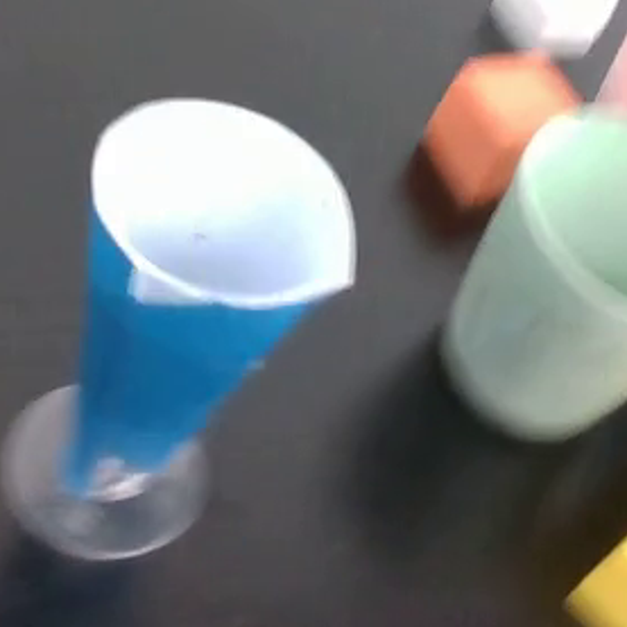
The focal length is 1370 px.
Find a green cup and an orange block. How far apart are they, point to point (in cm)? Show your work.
Green cup: at (625, 250), depth ≈ 44.3 cm
Orange block: at (503, 96), depth ≈ 48.3 cm
Gap in the image plane ≈ 6.1 cm
Depth gap = 48.3 − 44.3 = 4.0 cm
Distance = √(gap in the image plane² + depth gap²) = √(6.1² + 4.0²) = 7.3 cm
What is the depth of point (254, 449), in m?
0.397
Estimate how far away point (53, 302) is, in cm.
40.7
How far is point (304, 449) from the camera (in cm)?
40.2
